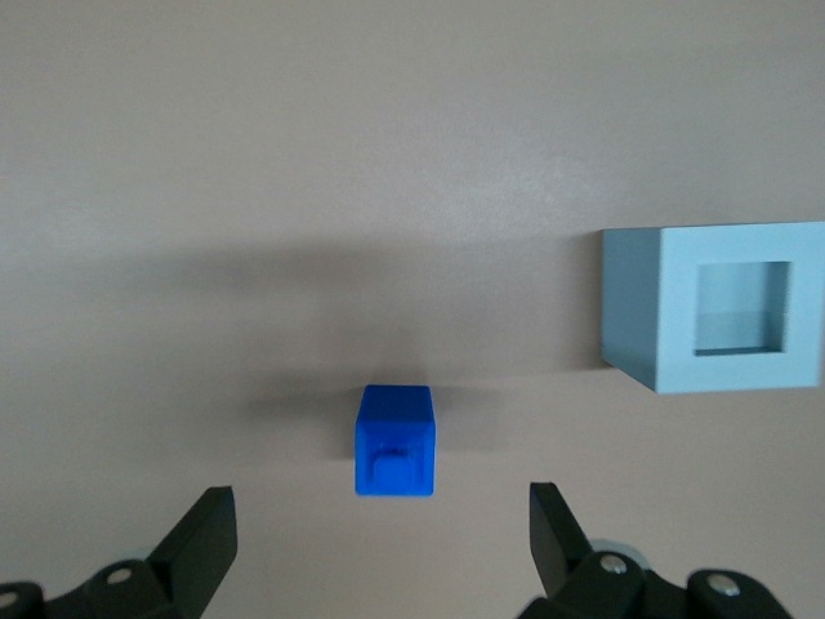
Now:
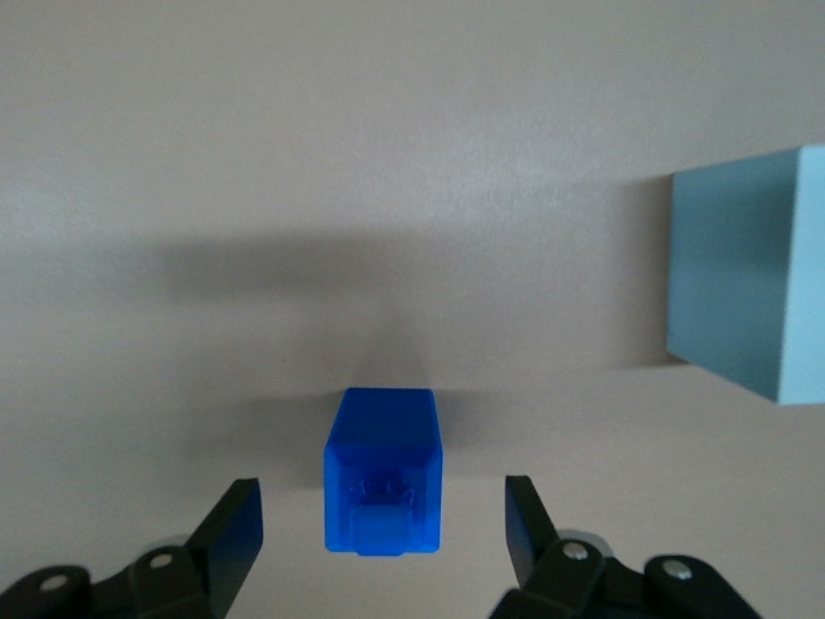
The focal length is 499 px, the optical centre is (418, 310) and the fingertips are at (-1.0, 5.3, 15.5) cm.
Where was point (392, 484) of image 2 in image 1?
[401, 446]
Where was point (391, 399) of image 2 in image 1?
[398, 391]
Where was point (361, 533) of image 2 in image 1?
[381, 478]
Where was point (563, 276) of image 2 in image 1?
[525, 303]
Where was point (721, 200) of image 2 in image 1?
[628, 255]
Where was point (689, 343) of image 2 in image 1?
[614, 353]
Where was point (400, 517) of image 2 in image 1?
[407, 467]
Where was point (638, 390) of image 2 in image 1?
[582, 386]
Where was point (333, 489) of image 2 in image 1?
[362, 450]
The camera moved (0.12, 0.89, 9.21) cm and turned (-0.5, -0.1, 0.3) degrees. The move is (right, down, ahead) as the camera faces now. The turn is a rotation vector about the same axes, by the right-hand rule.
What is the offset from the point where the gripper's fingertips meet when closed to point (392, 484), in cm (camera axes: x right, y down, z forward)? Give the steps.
Match in image 1: (401, 446)
Lens distortion: small
With the camera's turn undone = (401, 446) rotated by (0.5, 0.1, -0.3) degrees = (403, 441)
Shift in y = 441 − 484 = -43 px
Pixels from centre = 441 − 310 = 131 px
Depth = (focal length × move down − pixels from centre × move ahead) ÷ shift = (499 × 0.89 − 131 × 9.21) ÷ (-43) = (444.11 − 1206.51) ÷ (-43) = -762.4 ÷ (-43) = 17.7 cm
Right of the camera = (x − centre x) × depth ÷ focal length = (392 − 418) × 17.7 ÷ 499 = -0.9 cm
Down from the camera = (y − centre y) × depth ÷ focal length = (484 − 310) × 17.7 ÷ 499 = 6.2 cm
Offset = (right, down, depth) − fingertips = (-0.9, 6.2, 17.7) − (-1.0, 5.3, 15.5) = (0.1, 0.9, 2.2) cm
If I closed now, would that point be between the fingertips? no
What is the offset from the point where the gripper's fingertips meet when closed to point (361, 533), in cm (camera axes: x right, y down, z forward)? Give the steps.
Match in image 1: (381, 478)
Lens distortion: small
With the camera's turn undone = (381, 478) rotated by (0.5, 0.1, -0.3) degrees = (383, 473)
Shift in y = 473 − 533 = -60 px
Pixels from centre = 473 − 310 = 163 px
Depth = (focal length × move down − pixels from centre × move ahead) ÷ shift = (499 × 0.89 − 163 × 9.21) ÷ (-60) = (444.11 − 1501.23) ÷ (-60) = -1057.12 ÷ (-60) = 17.6 cm
Right of the camera = (x − centre x) × depth ÷ focal length = (361 − 418) × 17.6 ÷ 499 = -2.0 cm
Down from the camera = (y − centre y) × depth ÷ focal length = (533 − 310) × 17.6 ÷ 499 = 7.9 cm
Offset = (right, down, depth) − fingertips = (-2.0, 7.9, 17.6) − (-1.0, 5.3, 15.5) = (-1.0, 2.6, 2.1) cm
If I closed now, would that point be between the fingertips? no
